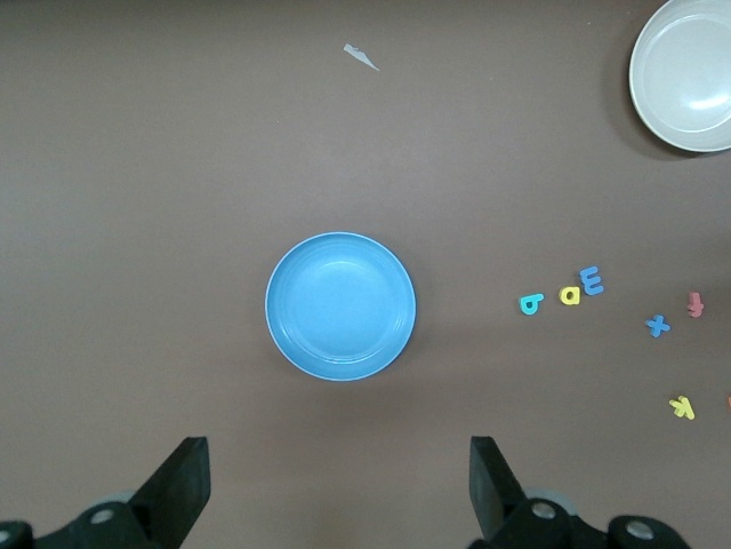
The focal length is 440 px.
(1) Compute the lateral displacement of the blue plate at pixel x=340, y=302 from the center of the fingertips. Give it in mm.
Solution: 28 mm to the left
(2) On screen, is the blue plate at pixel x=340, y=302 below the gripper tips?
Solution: no
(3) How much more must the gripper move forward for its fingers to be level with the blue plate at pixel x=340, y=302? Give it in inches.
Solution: 17.1 in
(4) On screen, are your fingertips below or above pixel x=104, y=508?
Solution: above
